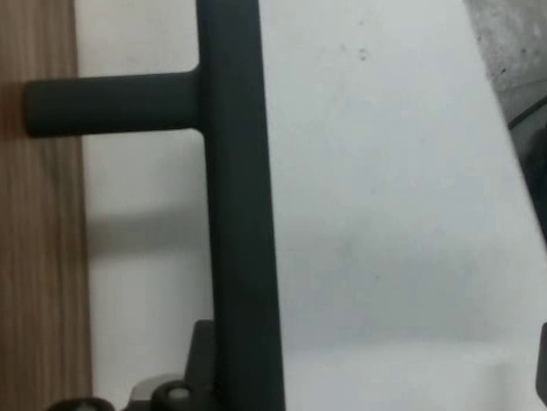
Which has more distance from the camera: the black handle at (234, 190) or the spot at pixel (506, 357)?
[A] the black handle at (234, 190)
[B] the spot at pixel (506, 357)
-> [B]
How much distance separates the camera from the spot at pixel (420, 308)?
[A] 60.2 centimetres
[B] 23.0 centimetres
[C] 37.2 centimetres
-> [B]
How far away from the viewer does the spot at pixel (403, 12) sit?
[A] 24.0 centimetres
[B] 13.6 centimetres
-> [A]
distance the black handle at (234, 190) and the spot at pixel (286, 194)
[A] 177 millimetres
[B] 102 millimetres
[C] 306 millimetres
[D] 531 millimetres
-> [B]
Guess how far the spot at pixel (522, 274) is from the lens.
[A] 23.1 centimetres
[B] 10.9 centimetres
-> [A]
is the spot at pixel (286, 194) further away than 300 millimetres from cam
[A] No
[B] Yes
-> [A]
